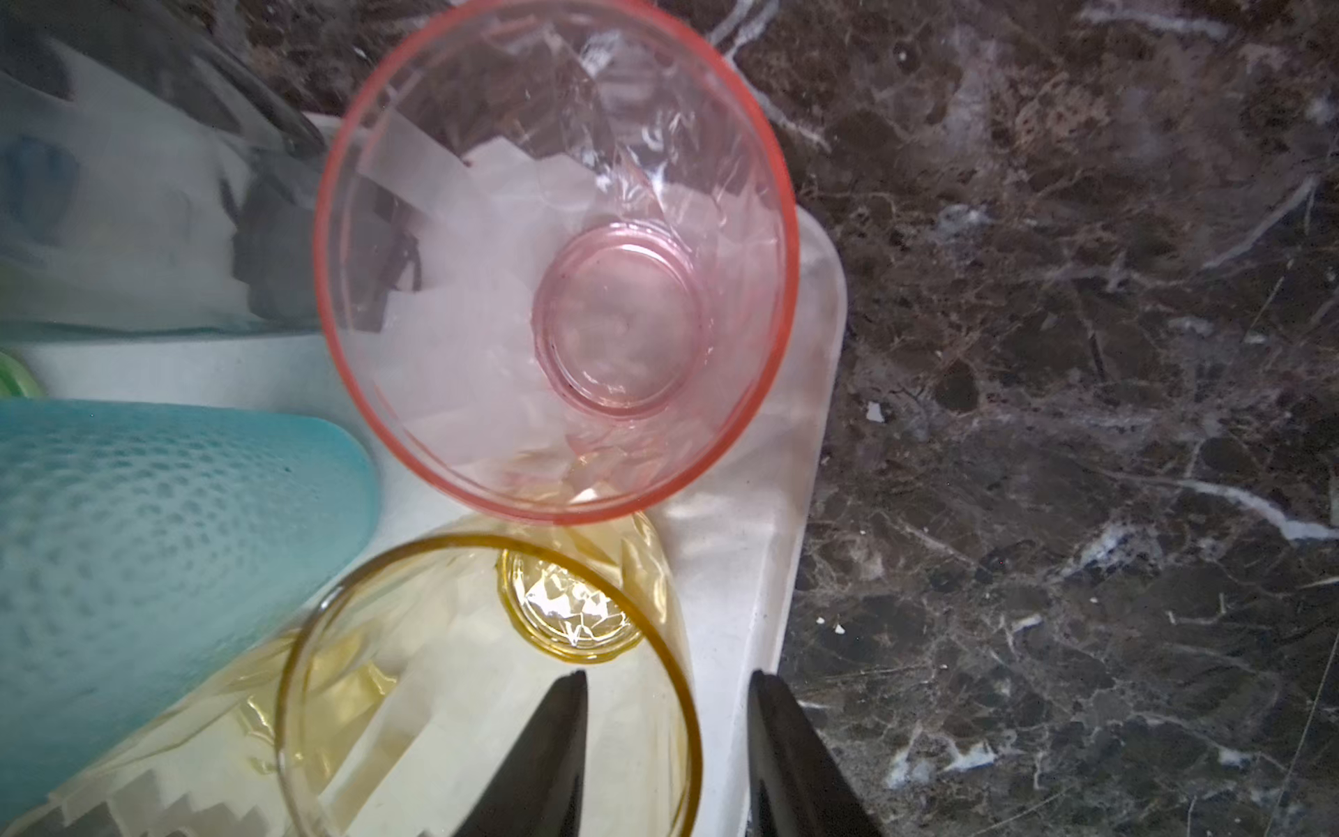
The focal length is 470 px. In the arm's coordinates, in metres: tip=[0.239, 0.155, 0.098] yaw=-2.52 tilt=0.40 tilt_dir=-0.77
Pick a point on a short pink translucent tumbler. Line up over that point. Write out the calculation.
Short pink translucent tumbler: pixel (560, 239)
Going straight down, the gripper lands at: (674, 558)
Gap right in the picture ≈ -0.040 m
Gap up in the picture ≈ 0.110 m
Picture right, in the arm's axes = (cos(yaw), sin(yaw)) = (cos(-2.52), sin(-2.52)) = (-0.813, -0.582)
Picture up, in the arm's axes = (-sin(yaw), cos(yaw)) = (0.582, -0.813)
Move = gap right × picture right + gap up × picture up = -0.040 × (-0.813, -0.582) + 0.110 × (0.582, -0.813) = (0.097, -0.066) m
Target = tip + move = (0.239, 0.155) + (0.097, -0.066) = (0.336, 0.089) m
Length of the move = √(0.097² + (-0.066)²) = 0.117 m
Lined up already (within 0.02 m)? 0.117 ≥ 0.02, so no
